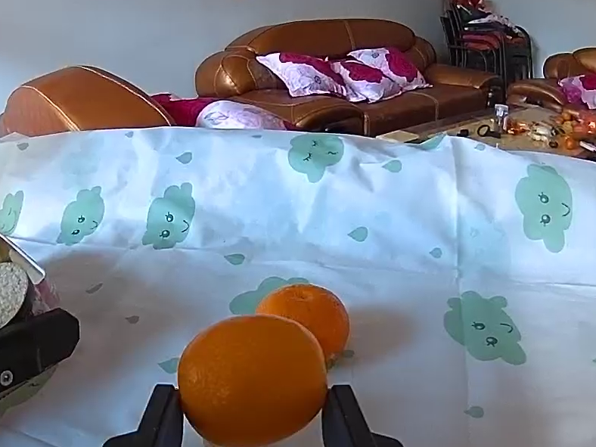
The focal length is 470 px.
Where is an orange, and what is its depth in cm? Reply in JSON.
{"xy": [249, 377], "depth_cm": 10.8}
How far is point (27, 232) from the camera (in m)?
0.402
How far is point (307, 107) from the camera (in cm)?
206.6
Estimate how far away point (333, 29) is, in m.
2.750
